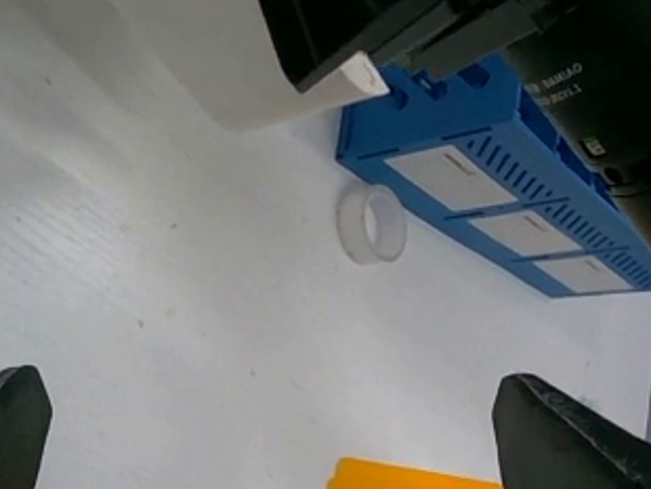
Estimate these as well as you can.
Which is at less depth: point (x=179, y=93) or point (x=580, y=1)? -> point (x=580, y=1)
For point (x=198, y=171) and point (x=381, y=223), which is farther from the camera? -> point (x=381, y=223)
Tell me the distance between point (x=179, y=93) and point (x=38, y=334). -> 15.3 centimeters
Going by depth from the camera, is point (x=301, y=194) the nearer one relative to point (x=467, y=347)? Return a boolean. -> true
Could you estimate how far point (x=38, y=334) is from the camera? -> 36.0 centimeters
